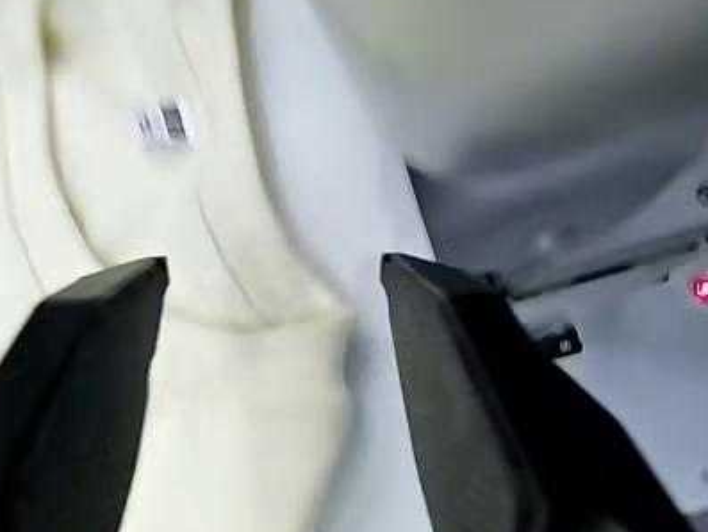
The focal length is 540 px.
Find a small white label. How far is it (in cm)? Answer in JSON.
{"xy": [164, 125], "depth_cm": 16.1}
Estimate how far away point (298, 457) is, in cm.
13.0
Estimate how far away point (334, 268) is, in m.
0.142
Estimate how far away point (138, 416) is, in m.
0.084
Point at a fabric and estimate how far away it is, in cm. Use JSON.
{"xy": [66, 27], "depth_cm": 18.0}
